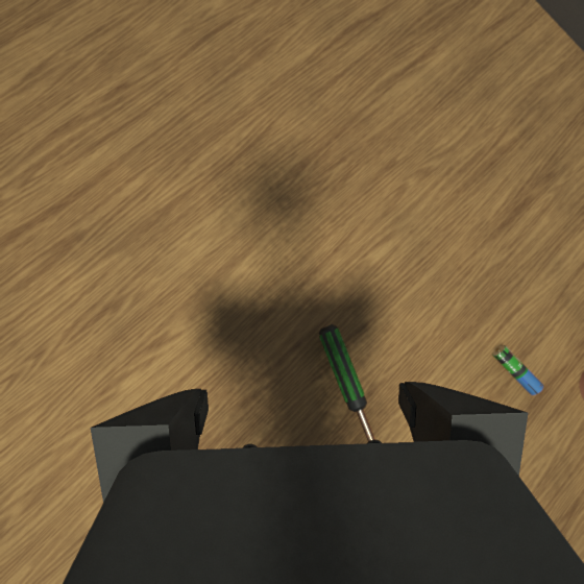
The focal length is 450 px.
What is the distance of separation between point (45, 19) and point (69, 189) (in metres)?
0.159

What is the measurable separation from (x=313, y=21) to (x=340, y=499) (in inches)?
18.39

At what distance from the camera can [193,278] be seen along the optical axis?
384 millimetres

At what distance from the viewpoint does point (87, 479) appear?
0.345 meters

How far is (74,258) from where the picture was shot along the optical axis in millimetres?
370

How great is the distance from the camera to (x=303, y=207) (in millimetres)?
412

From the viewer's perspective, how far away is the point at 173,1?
42.5 cm

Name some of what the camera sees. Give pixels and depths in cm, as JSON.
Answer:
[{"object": "screwdriver", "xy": [345, 374], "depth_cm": 37.5}, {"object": "battery", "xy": [517, 370], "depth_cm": 40.7}]

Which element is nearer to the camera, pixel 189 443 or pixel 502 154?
pixel 189 443

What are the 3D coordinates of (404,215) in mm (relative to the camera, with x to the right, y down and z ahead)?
(106, -72, 429)

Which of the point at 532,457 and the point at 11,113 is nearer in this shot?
the point at 11,113

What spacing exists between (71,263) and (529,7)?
0.541 metres

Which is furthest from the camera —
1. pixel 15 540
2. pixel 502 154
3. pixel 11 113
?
pixel 502 154

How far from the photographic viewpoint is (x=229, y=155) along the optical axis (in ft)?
1.340

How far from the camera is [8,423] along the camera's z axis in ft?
1.121

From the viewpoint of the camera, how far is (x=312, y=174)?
16.51 inches

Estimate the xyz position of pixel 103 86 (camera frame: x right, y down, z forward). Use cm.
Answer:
(-16.5, -18.1, 39.9)

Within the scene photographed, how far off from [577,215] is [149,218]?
1.375 feet
